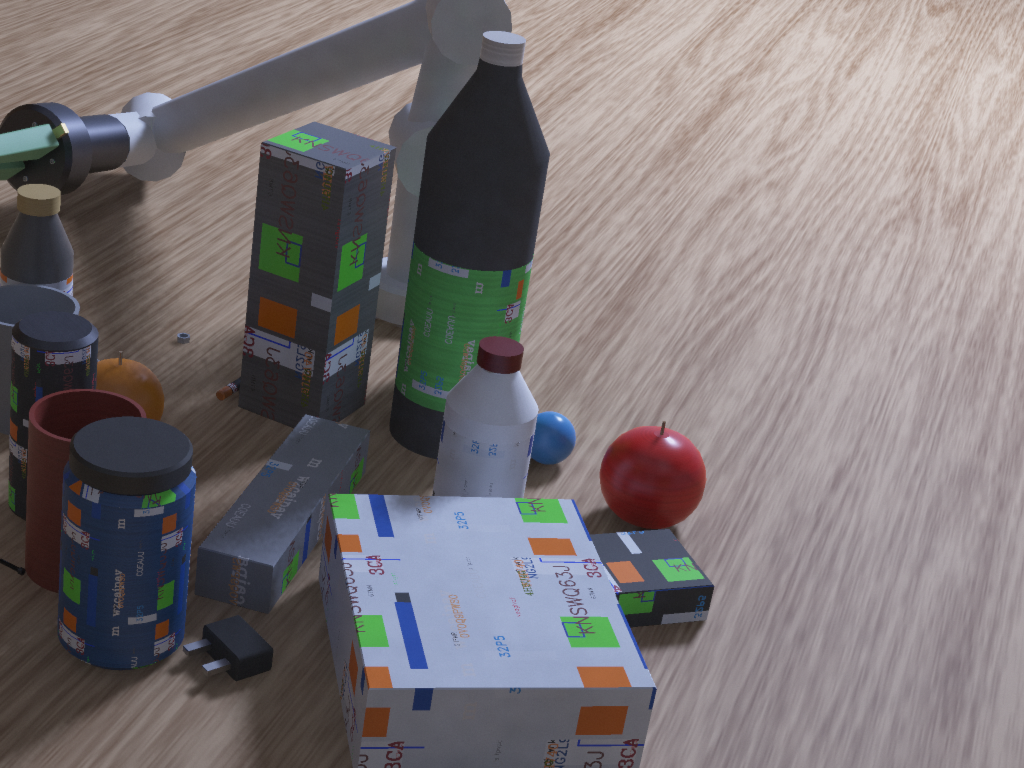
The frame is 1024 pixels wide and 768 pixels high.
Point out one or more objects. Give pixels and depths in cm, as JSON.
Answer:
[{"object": "plug", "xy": [233, 649], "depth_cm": 102.6}, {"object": "ball", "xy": [552, 438], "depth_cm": 129.5}]

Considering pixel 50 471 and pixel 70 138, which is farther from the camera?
pixel 70 138

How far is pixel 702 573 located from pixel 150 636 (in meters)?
0.366

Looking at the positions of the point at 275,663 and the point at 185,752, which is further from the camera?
the point at 275,663

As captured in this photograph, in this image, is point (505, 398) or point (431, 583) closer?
point (431, 583)

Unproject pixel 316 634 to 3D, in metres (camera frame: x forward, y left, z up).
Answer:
(1.081, 0.121, -0.155)

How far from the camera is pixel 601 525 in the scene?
1.250m

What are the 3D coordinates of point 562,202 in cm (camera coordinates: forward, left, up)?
(183.3, -5.3, 19.0)

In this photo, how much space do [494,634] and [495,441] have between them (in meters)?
0.192

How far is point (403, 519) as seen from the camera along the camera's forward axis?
3.585ft

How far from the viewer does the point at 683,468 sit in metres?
1.221

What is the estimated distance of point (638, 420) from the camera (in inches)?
55.40

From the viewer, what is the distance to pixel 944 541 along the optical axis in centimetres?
130.3

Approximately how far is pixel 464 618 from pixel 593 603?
83 mm

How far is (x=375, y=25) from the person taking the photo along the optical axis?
4.773 feet

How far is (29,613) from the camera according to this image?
1.058 metres

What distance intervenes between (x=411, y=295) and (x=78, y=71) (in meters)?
0.877

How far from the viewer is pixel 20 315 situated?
1258 millimetres
